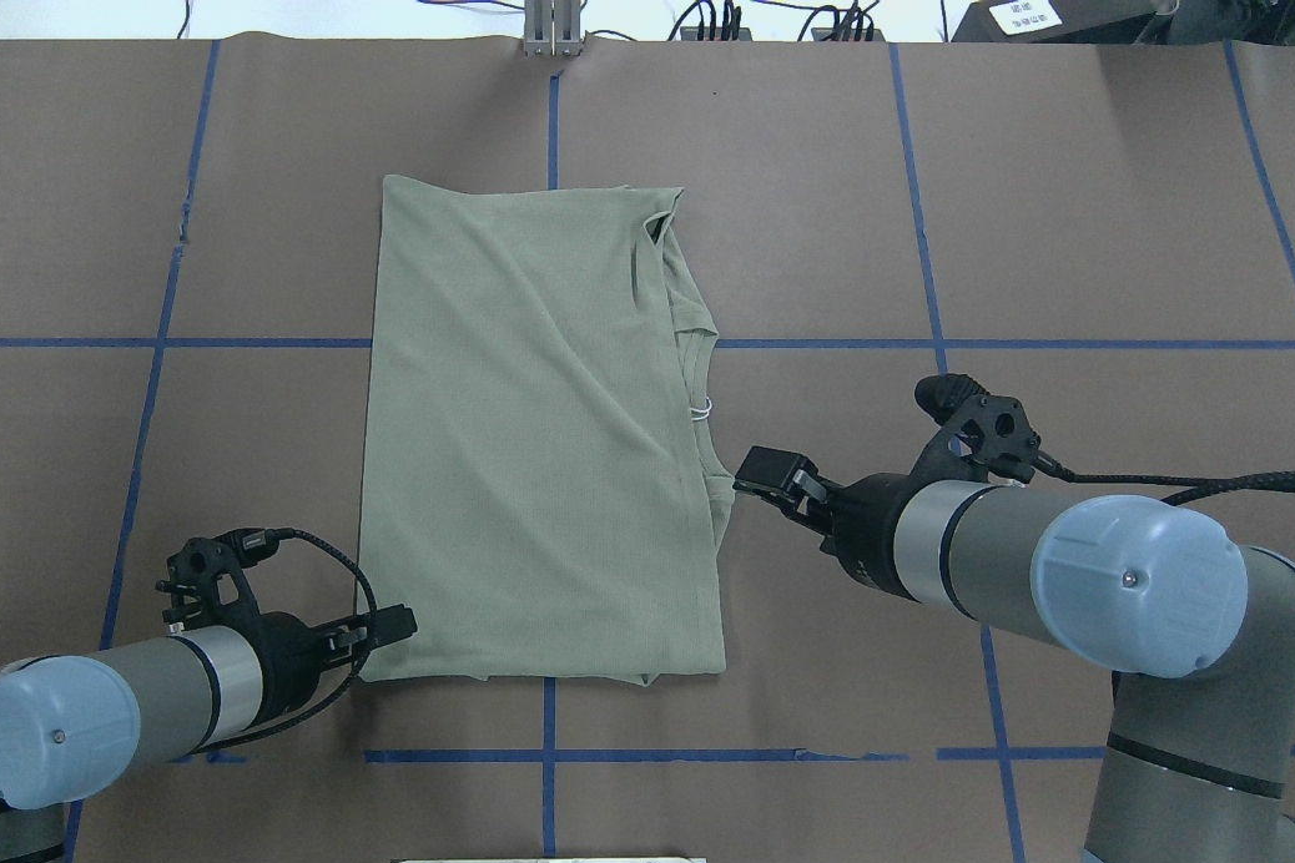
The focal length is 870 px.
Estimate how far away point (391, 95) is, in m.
1.01
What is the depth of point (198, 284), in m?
0.93
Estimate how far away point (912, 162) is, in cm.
98.0
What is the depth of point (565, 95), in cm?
101.7
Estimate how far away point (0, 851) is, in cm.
50.6
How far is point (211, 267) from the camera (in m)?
0.93
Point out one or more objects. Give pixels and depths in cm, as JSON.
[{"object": "aluminium frame post", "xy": [552, 28], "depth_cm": 99.1}]
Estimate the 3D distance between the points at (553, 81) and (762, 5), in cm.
38.5
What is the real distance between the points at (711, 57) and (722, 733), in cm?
76.1
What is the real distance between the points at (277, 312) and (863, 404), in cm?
60.9
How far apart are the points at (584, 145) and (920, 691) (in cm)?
66.8
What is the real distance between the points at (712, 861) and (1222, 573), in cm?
49.1
